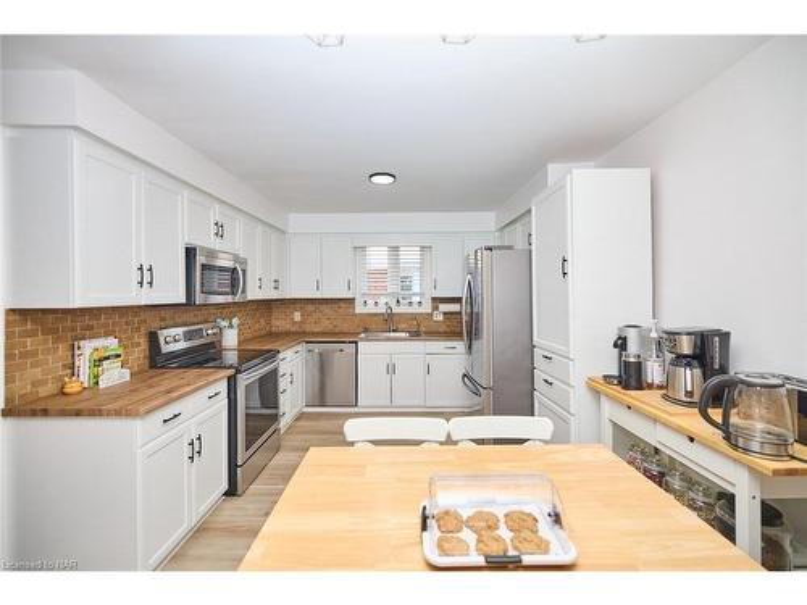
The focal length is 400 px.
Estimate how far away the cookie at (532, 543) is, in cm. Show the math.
Endpoints: (510, 542), (549, 542)
Actual span ~ 8.1 cm
Span in the image = 549 - 510 = 39 px
Distance from the camera = focal length * actual span / span in the image = 400 * 8.1 / 39 = 83.1 cm
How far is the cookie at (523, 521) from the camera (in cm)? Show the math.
Endpoints: (504, 520), (537, 521)
Actual span ~ 7.8 cm
Span in the image = sqrt((537 - 504)**2 + (521 - 520)**2) = 33 px
Distance from the camera = focal length * actual span / span in the image = 400 * 7.8 / 33 = 94.5 cm
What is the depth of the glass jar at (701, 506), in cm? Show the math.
Endpoints: (707, 484), (707, 523)
Actual span ~ 17.3 cm
Span in the image = 523 - 484 = 39 px
Distance from the camera = focal length * actual span / span in the image = 400 * 17.3 / 39 = 177.4 cm
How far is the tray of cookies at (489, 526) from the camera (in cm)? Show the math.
Endpoints: (421, 548), (574, 544)
Actual span ~ 35.7 cm
Span in the image = sqrt((574 - 421)**2 + (548 - 544)**2) = 153 px
Distance from the camera = focal length * actual span / span in the image = 400 * 35.7 / 153 = 93.3 cm
